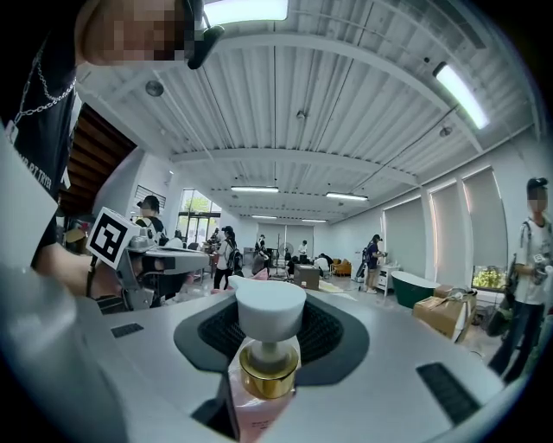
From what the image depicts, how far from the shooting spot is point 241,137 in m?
1.871

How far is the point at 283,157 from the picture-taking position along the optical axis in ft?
6.904

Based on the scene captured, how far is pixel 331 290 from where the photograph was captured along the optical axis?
284.6 centimetres

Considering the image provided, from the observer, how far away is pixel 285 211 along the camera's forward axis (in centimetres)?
545.2

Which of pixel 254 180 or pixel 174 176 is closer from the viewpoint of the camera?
pixel 174 176

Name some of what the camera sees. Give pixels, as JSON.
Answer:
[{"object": "pink pump bottle", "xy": [261, 381]}]

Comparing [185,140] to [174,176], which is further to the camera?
[174,176]

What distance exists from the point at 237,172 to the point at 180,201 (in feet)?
4.809

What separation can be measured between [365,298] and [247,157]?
4.161 m

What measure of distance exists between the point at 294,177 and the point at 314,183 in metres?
0.645

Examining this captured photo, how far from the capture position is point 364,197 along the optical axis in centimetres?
307.8

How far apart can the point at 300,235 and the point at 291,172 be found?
3.721 m

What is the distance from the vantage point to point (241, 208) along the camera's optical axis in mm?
5381

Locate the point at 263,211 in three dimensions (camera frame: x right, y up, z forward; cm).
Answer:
(-51.5, 53.9, 542.5)

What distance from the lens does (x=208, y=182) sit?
11.254 feet

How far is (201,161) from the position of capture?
7.029 ft

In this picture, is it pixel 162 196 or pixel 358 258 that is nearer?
pixel 358 258

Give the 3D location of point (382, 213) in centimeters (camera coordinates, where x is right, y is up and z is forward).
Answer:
(356.3, 37.2, 362.4)
